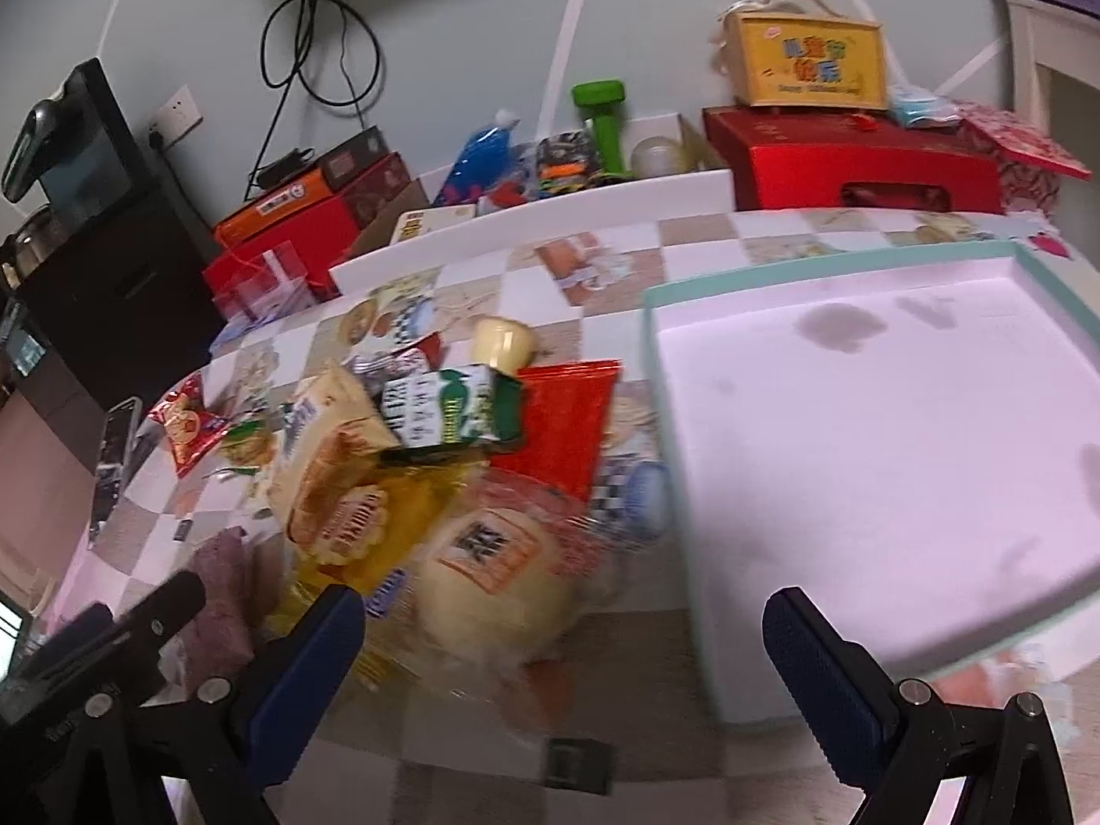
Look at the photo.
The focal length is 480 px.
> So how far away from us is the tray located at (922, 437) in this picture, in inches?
Approximately 7.0 inches.
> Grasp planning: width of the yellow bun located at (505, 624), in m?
Approximately 0.052 meters.
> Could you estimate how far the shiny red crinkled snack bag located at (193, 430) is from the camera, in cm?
Approximately 34.1 centimeters.
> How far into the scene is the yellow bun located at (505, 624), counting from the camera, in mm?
Approximately 145 millimeters.
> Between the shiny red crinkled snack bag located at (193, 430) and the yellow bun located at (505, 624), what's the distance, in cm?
Approximately 37.5 centimeters.
